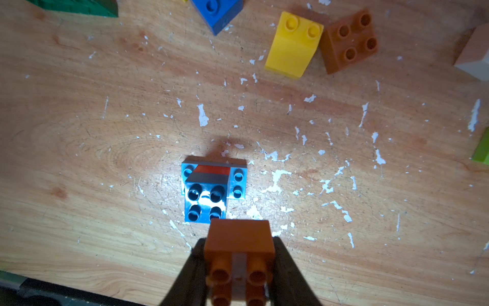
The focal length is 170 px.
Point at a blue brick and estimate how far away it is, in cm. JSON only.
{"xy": [218, 12], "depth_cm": 12.9}
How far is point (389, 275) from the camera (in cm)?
19.7
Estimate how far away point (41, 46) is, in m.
0.15
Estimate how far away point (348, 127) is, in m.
0.16
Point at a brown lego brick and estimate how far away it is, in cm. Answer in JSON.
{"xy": [349, 43], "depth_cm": 13.3}
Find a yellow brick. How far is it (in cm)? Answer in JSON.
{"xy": [298, 35], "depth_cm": 12.4}
